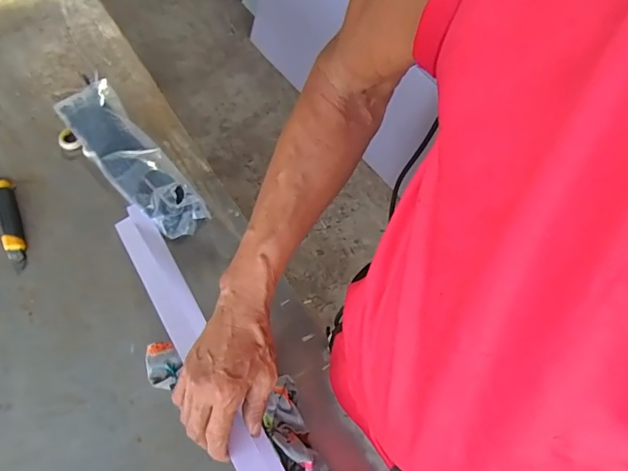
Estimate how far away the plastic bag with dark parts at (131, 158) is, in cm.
71.4
